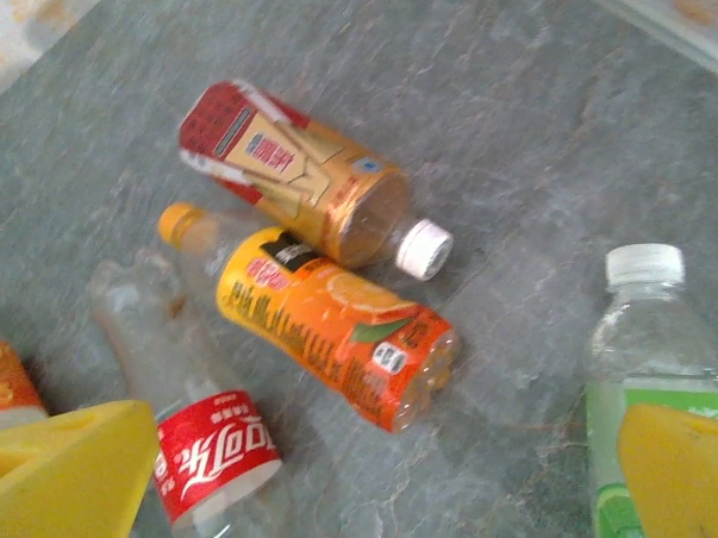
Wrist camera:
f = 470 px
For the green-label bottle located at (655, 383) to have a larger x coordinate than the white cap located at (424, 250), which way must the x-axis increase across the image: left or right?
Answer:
Right.
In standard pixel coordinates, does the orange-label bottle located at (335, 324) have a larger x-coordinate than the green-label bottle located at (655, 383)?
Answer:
No.
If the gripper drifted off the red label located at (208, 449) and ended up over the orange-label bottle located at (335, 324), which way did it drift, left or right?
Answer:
Right.
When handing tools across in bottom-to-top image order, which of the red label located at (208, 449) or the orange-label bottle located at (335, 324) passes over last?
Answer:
The orange-label bottle.
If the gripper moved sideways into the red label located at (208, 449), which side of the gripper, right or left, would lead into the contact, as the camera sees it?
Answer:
Left.
